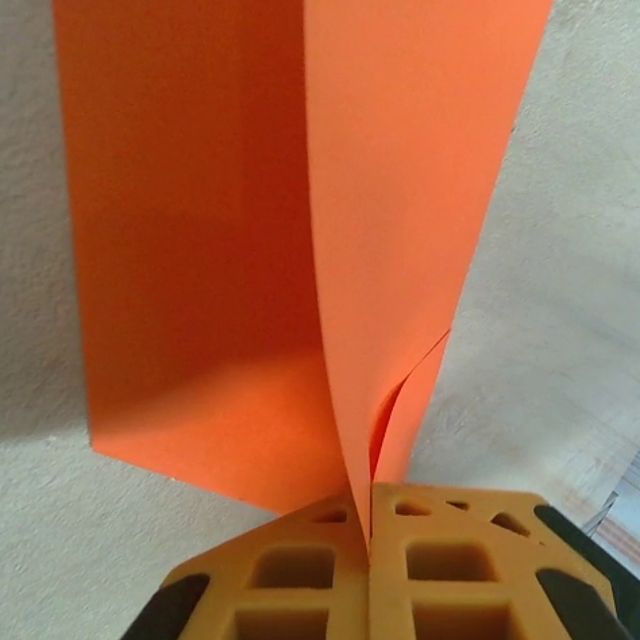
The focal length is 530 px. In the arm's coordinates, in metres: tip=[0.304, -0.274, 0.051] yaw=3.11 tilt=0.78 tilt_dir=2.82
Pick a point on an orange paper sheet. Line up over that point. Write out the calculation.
Orange paper sheet: pixel (208, 199)
Spot straight below the gripper: (256, 402)
Gap right in the picture ≈ -0.005 m
Gap up in the picture ≈ 0.051 m
Picture right, in the arm's axes = (cos(yaw), sin(yaw)) = (cos(3.11), sin(3.11)) = (-1.000, 0.032)
Picture up, in the arm's axes = (-sin(yaw), cos(yaw)) = (-0.032, -1.000)
Move = gap right × picture right + gap up × picture up = -0.005 × (-1.000, 0.032) + 0.051 × (-0.032, -1.000) = (0.003, -0.051) m
New position = tip + move = (0.304, -0.274) + (0.003, -0.051) = (0.307, -0.325) m
Distance to move = √(0.003² + (-0.051)²) = 0.051 m
Lined up already (within 0.02 m)? 0.051 ≥ 0.02, so no
